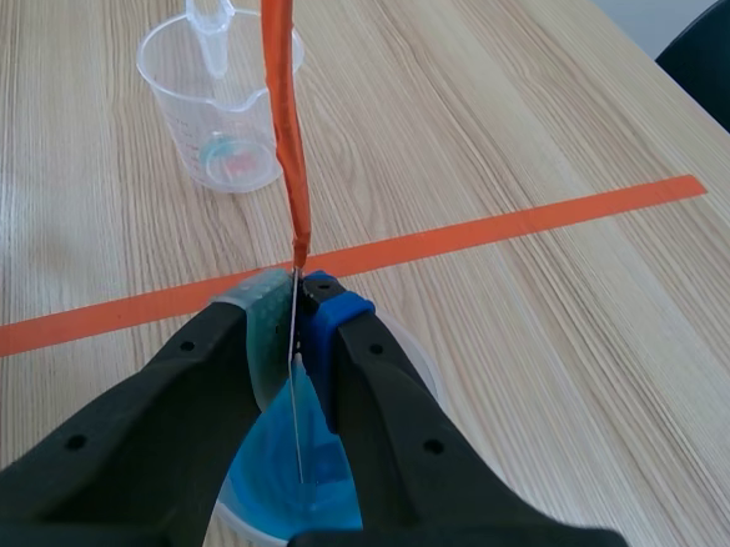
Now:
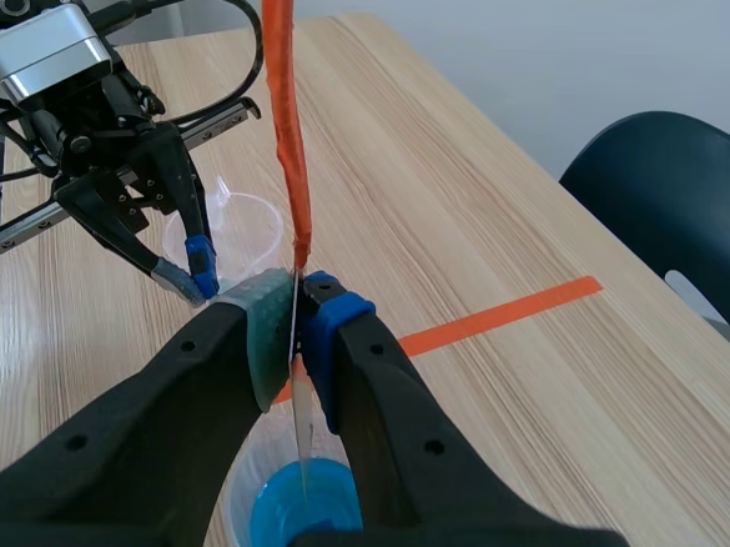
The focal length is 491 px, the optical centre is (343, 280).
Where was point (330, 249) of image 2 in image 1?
[360, 115]
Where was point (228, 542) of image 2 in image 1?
hidden
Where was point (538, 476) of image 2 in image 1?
[612, 413]
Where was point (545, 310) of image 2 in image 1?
[632, 211]
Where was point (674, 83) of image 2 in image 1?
out of view
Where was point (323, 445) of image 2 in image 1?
hidden
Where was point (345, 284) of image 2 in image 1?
[376, 156]
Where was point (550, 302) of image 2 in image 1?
[638, 202]
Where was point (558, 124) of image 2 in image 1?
[640, 17]
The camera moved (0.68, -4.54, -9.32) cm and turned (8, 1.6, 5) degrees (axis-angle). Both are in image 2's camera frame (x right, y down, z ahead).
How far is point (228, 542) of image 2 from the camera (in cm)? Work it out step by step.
Match in image 1: hidden, so can't triangulate
Depth by eye ≈ 32.2 cm
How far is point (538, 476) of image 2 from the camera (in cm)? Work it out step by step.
Match in image 1: (612, 413)
Lens distortion: small
Corrected for the turn = (612, 413) rotated by (-8, -1.6, -5) degrees = (620, 462)
Shift in x = 620 - 538 = 82 px
Pixels from centre = 620 - 343 = 277 px
Depth = (focal length * move right - pixels from centre * move ahead) / shift = (491 * 0.68 - 277 * (-9.32)) / 82 = (333.88 - (-2581.64)) / 82 = 2915.52 / 82 = 35.6 cm
